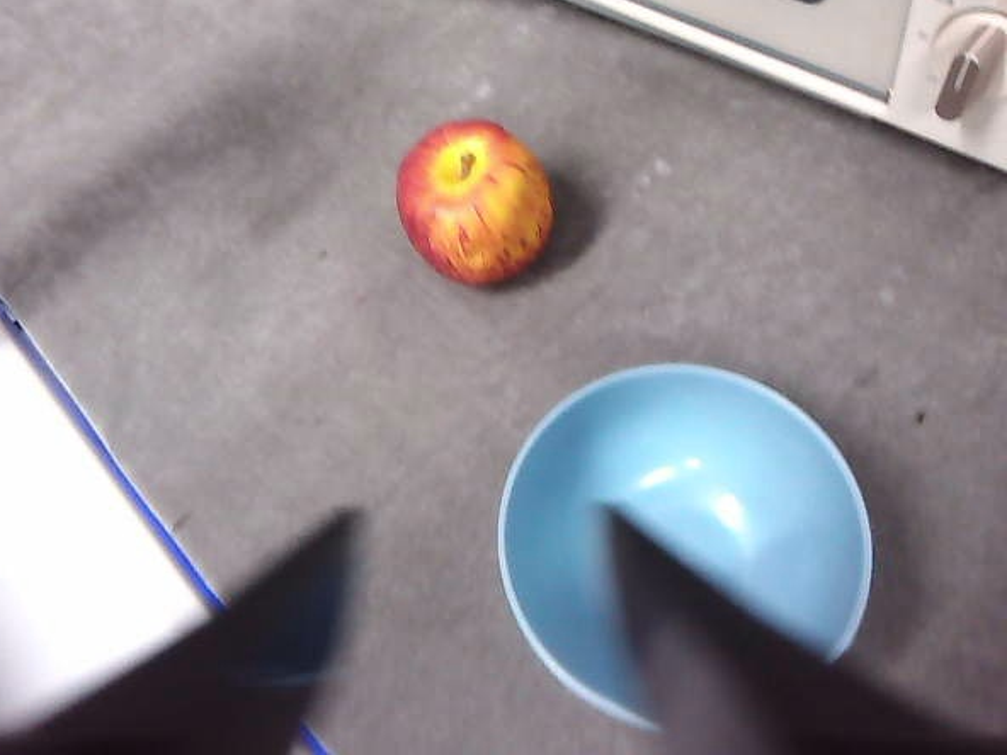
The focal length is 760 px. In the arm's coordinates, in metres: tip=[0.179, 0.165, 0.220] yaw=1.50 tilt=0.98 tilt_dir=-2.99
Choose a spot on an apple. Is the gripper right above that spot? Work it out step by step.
Apple: at (475, 201)
Spot straight below the gripper: (639, 706)
Gap right in the image ≈ -0.042 m
Gap up in the image ≈ 0.199 m
Image right, in the arm's axes = (cos(yaw), sin(yaw)) = (cos(1.50), sin(1.50)) = (0.071, 0.997)
Image up, in the arm's axes = (-sin(yaw), cos(yaw)) = (-0.997, 0.071)
Move = gap right * image right + gap up * image up = -0.042 * (0.071, 0.997) + 0.199 * (-0.997, 0.071) = (-0.201, -0.028) m
Target = tip + move = (0.179, 0.165) + (-0.201, -0.028) = (-0.022, 0.137) m
Distance to move = sqrt((-0.201)^2 + (-0.028)^2) = 0.203 m
Lined up (within 0.02 m)? 0.203 >= 0.02, so no
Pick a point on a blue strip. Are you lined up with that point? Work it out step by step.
Blue strip: at (125, 483)
Spot straight below the gripper: (639, 706)
Gap right in the image ≈ -0.246 m
Gap up in the image ≈ 0.111 m
Image right, in the arm's axes = (cos(yaw), sin(yaw)) = (cos(1.50), sin(1.50)) = (0.071, 0.997)
Image up, in the arm's axes = (-sin(yaw), cos(yaw)) = (-0.997, 0.071)
Move = gap right * image right + gap up * image up = -0.246 * (0.071, 0.997) + 0.111 * (-0.997, 0.071) = (-0.128, -0.237) m
Target = tip + move = (0.179, 0.165) + (-0.128, -0.237) = (0.051, -0.072) m
Distance to move = sqrt((-0.128)^2 + (-0.237)^2) = 0.269 m
Lined up (within 0.02 m)? 0.269 >= 0.02, so no
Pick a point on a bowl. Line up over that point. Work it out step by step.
Bowl: at (684, 534)
Spot straight below the gripper: (639, 706)
Gap right in the image ≈ 0.026 m
Gap up in the image ≈ 0.061 m
Image right, in the arm's axes = (cos(yaw), sin(yaw)) = (cos(1.50), sin(1.50)) = (0.071, 0.997)
Image up, in the arm's axes = (-sin(yaw), cos(yaw)) = (-0.997, 0.071)
Move = gap right * image right + gap up * image up = 0.026 * (0.071, 0.997) + 0.061 * (-0.997, 0.071) = (-0.059, 0.030) m
Target = tip + move = (0.179, 0.165) + (-0.059, 0.030) = (0.120, 0.195) m
Distance to move = sqrt((-0.059)^2 + 0.030^2) = 0.066 m
Lined up to begin with (within 0.02 m)? 0.066 >= 0.02, so no
